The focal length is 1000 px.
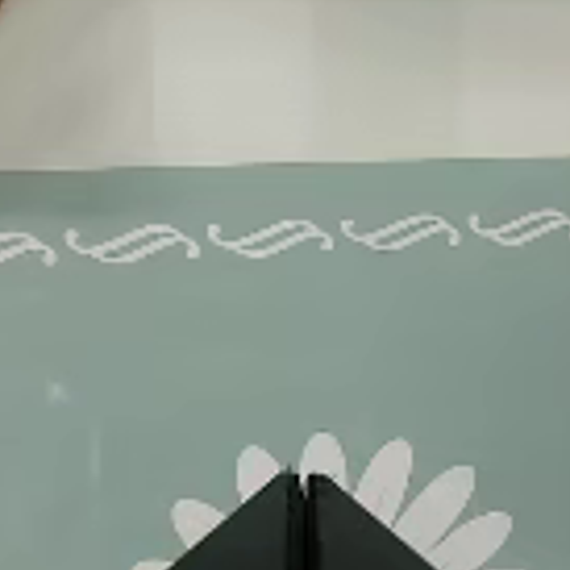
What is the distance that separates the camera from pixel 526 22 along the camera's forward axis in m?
0.256

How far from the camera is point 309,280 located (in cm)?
25.6

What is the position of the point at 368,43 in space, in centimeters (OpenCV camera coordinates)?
(2.1, -5.9, 25.0)

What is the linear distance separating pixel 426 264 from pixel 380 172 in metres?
0.027

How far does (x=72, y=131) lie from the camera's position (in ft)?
0.788

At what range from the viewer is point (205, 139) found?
24.6 centimetres

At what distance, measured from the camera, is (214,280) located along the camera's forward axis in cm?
25.2

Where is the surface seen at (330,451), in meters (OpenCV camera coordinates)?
(0.012, 0.044, 0.264)

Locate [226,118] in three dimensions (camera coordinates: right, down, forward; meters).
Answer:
(-0.014, -0.040, 0.246)

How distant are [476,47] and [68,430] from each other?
141 mm

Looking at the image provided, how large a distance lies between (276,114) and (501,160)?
6.0cm

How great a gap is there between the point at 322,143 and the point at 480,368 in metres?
0.074

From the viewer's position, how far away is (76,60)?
0.238m

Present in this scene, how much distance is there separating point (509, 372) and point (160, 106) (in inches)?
4.56

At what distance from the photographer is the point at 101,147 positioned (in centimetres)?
24.2

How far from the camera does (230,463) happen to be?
26.0 centimetres

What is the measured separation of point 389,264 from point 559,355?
0.056m

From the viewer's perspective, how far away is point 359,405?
0.866 feet
